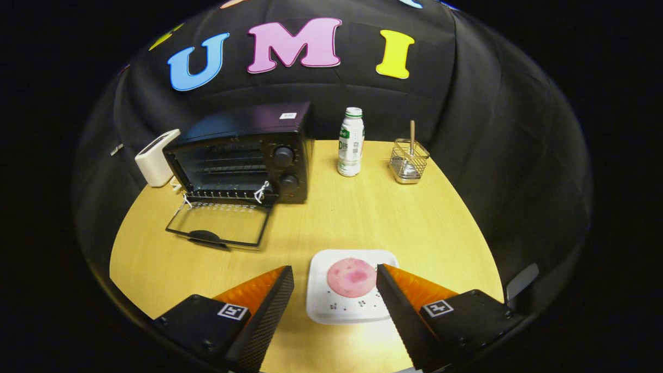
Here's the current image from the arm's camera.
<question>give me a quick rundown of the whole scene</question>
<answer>A two-fingered gripper reaches toward a white plate with a round pink item on it, on a light wood-look table. Behind it are a black toaster oven with its door open, a white and green bottle, and a small wire basket. Black fabric hangs at the back with big colorful letters on it.</answer>
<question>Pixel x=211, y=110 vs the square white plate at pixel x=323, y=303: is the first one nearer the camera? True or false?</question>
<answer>False.</answer>
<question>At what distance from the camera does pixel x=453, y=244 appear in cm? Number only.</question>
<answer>30.7</answer>
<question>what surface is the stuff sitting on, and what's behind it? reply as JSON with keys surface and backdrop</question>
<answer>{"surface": "light wood-look tabletop", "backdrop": "black fabric with colorful letters"}</answer>
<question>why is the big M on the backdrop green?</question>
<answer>it isn't, the M is pink/purple</answer>
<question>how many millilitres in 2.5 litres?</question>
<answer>2500 mL</answer>
